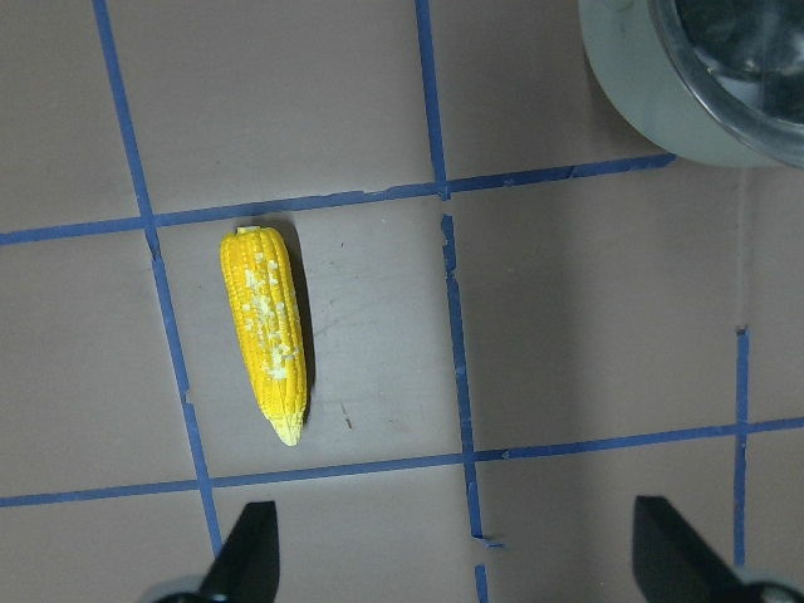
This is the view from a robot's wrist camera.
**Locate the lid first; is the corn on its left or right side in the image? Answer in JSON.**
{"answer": "left"}

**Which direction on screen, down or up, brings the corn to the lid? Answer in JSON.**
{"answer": "up"}

